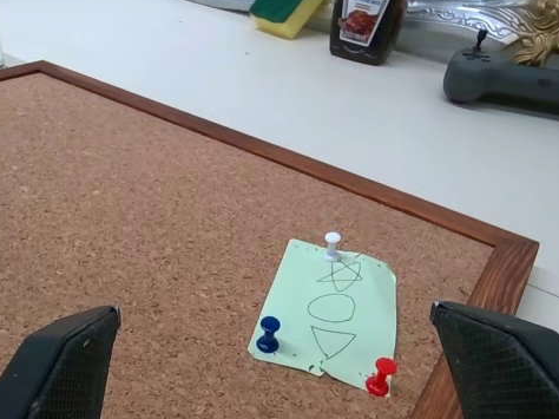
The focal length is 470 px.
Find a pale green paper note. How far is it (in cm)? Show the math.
Position in the image: (334, 309)
Edges: (268, 294), (395, 330)
Span in pixels = √((395 - 268)² + (330 - 294)²) = 132 px
Physical span ≈ 5.0 cm
Depth = focal length · physical span / span in pixels = 470 · 5.0 / 132 = 17.8 cm
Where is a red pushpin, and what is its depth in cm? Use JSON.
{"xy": [386, 366], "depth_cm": 14.7}
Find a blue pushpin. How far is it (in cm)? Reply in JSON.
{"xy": [268, 345], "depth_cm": 16.4}
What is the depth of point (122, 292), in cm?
18.0
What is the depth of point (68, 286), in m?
0.181
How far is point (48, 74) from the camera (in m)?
0.366
